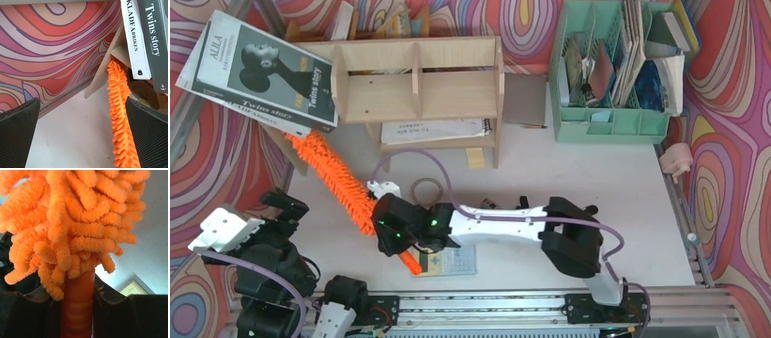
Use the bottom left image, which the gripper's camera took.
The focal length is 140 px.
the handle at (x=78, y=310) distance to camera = 0.092 m
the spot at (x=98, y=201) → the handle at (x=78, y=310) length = 0.069 m
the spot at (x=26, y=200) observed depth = 0.069 m
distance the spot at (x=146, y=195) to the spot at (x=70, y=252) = 0.167 m
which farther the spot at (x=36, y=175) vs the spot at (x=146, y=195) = The spot at (x=146, y=195)
